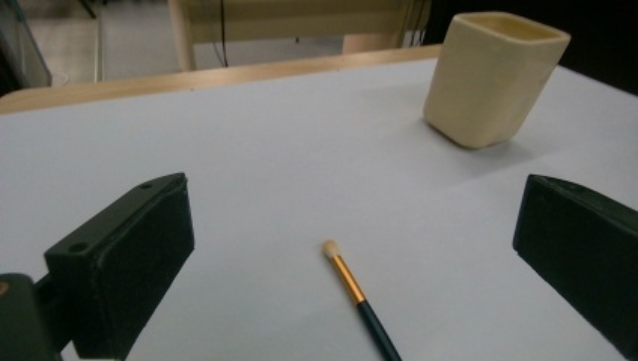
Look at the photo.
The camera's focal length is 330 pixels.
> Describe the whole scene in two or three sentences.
A small brush with a dark handle, a gold-coloured band and a pale tip lies on a white tabletop between two dark gripper fingers. A cream-coloured cup stands farther back on the right. Beyond the table's light wood edge, part of another piece of wooden furniture is visible.
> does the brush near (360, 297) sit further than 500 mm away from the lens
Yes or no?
No
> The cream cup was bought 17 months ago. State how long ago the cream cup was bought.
The cream cup was bought 17 months ago.
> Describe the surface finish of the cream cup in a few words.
Smooth and slightly glossy
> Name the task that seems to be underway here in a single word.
Grasping
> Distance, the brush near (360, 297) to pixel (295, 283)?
Roughly 41 mm.
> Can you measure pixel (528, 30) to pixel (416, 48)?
Somewhere around 338 mm.
